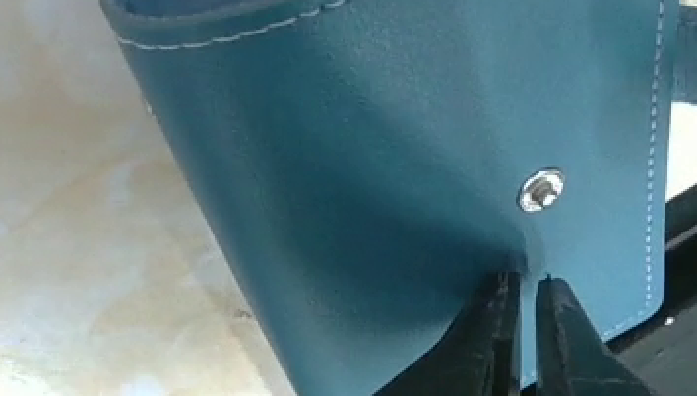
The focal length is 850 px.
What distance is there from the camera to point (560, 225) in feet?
0.447

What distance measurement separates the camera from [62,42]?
0.114m

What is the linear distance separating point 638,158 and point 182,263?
7.5 cm

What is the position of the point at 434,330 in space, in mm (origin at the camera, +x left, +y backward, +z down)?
(-14, -140, 22)

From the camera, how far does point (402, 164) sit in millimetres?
117

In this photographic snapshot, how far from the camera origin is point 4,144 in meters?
0.119

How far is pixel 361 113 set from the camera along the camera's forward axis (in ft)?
0.360

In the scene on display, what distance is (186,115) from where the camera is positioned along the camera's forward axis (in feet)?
0.344

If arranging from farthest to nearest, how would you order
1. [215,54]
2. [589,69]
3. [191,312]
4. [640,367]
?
[640,367] > [191,312] > [589,69] > [215,54]

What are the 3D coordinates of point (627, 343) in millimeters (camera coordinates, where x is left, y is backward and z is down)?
(-69, -203, 36)

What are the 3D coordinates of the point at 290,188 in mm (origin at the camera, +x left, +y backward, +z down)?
(7, -113, -1)

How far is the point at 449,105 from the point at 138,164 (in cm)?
4.5

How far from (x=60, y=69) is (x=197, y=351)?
0.185 ft

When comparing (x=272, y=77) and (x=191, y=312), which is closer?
(x=272, y=77)

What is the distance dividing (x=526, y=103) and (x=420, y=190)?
19 mm

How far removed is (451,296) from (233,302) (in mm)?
37

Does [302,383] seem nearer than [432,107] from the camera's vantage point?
No

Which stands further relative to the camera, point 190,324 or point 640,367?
point 640,367

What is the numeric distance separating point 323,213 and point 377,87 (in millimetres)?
20

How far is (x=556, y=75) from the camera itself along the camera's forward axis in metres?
0.118

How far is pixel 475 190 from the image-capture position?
125 millimetres

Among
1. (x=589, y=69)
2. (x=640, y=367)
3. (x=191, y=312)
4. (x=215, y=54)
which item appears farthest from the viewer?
(x=640, y=367)

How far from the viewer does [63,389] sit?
5.78 inches
